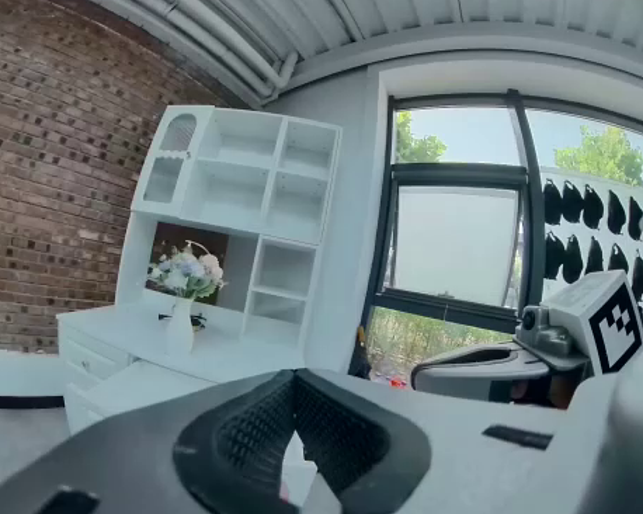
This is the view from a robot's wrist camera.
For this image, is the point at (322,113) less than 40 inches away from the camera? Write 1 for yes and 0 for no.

0

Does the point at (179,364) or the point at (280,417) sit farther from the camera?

The point at (179,364) is further away.

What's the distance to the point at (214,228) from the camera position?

Maybe 39.8 inches.

